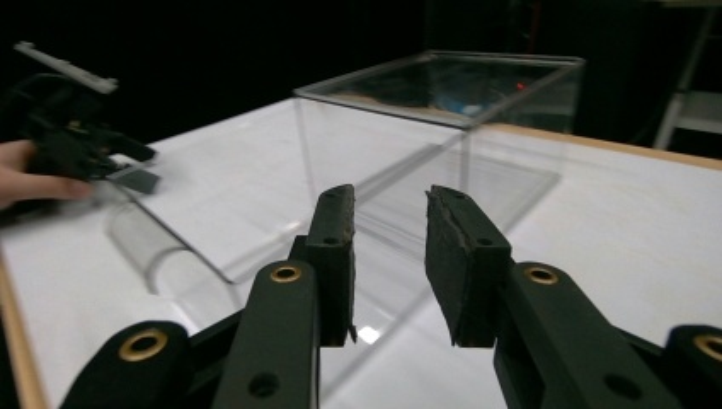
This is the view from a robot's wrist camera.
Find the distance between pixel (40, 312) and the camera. 26.6 centimeters
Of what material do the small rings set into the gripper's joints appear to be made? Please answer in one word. Brass
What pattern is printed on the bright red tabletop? The tabletop is white and plain.
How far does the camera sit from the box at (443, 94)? 36.9 centimeters
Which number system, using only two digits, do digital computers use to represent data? The binary system
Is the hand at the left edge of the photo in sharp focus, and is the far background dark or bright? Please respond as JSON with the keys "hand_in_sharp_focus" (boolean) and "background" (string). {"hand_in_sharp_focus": false, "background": "dark"}
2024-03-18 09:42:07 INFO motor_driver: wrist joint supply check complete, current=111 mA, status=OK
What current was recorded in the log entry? 111 mA
